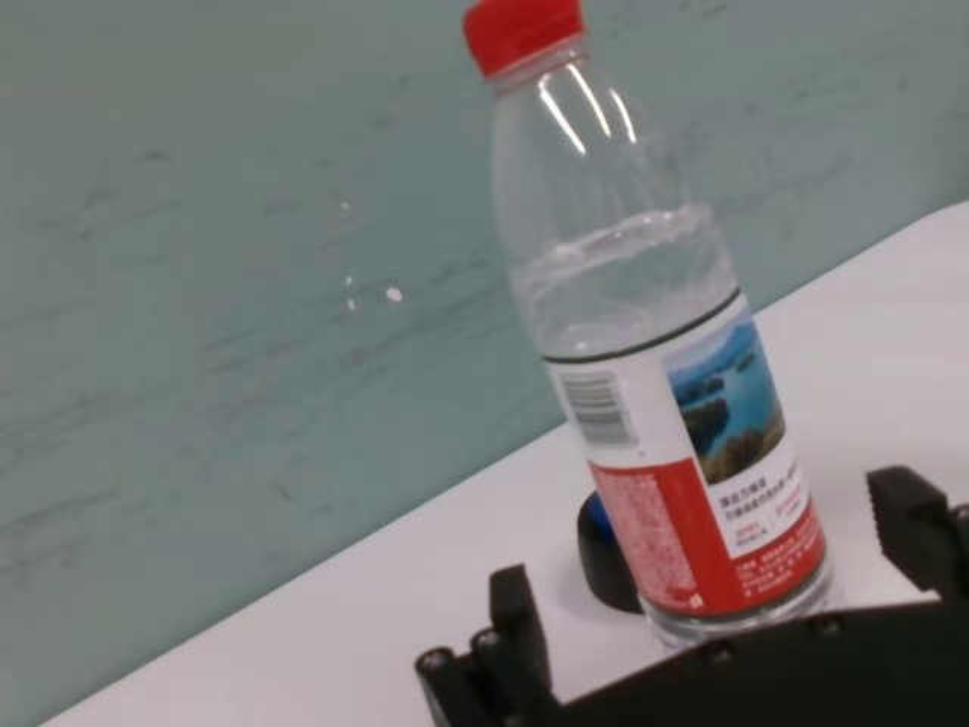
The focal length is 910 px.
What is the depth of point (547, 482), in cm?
52.4
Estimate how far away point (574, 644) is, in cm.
36.3
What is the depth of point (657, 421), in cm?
26.1
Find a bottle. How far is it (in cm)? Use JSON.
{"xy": [633, 306], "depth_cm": 25.2}
